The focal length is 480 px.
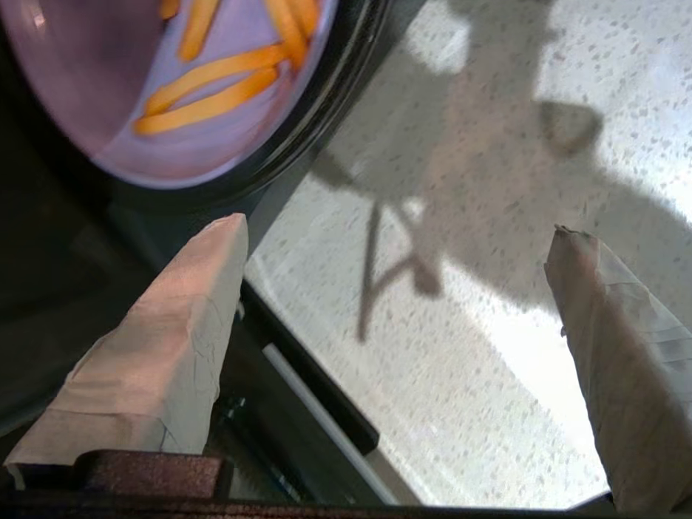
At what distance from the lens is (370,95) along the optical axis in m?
0.255

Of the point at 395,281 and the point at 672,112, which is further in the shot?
the point at 395,281

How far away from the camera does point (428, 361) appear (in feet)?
0.932

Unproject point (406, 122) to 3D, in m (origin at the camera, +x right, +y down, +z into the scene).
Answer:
(0.032, -0.073, 0.253)

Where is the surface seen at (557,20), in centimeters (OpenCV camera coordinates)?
(9.5, -10.7, 21.1)

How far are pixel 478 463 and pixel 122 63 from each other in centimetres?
29.9

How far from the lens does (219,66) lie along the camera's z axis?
8.58 inches

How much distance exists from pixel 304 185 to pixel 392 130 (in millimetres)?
63

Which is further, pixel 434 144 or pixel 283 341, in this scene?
pixel 283 341

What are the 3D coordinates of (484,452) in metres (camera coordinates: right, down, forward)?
(0.083, 0.116, 0.283)

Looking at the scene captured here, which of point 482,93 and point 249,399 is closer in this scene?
point 482,93

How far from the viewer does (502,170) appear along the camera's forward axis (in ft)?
0.781

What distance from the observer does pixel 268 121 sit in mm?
202

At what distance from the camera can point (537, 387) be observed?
259mm

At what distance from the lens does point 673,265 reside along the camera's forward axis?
216mm

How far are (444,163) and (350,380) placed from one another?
0.152 m

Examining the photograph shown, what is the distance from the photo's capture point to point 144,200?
9.28 inches

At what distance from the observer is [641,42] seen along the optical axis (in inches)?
7.87

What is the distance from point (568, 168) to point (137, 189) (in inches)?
8.22

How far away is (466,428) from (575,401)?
65 mm

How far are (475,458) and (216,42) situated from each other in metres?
0.268
